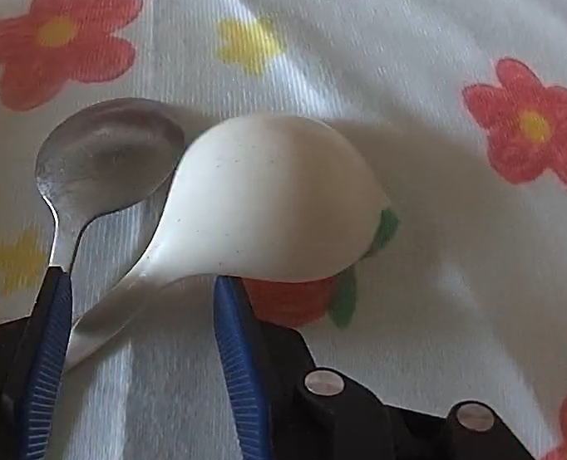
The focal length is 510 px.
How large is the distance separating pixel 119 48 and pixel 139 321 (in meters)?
0.099

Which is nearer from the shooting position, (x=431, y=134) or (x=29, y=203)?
(x=29, y=203)

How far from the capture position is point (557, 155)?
0.161 metres

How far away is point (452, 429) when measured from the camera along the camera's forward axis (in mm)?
78

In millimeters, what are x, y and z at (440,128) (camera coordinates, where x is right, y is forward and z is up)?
(53, 161, 31)

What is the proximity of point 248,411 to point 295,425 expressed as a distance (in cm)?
1.3

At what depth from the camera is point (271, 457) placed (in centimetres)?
7.1

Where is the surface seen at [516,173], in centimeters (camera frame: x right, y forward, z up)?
(7.8, 15.7, 1.6)

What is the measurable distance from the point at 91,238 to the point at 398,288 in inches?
3.41

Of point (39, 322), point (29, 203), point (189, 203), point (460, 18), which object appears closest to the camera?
point (39, 322)

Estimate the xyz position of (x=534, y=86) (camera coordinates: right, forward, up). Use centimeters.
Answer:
(9.9, 17.3, 4.8)

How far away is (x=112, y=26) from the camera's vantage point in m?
0.171

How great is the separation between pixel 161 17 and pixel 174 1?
0.035 feet

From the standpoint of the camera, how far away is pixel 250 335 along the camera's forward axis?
0.099 meters

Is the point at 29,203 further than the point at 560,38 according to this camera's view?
No

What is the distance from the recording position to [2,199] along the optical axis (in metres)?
0.139

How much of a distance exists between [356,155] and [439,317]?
1.96 inches

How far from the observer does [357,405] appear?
81 millimetres

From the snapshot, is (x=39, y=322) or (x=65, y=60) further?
(x=65, y=60)

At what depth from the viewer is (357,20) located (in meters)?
0.179

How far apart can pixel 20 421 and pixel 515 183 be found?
151 mm

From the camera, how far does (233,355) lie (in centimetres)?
10.2

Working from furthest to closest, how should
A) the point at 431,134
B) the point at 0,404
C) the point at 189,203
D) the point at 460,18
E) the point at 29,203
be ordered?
the point at 460,18 > the point at 431,134 > the point at 29,203 > the point at 189,203 > the point at 0,404
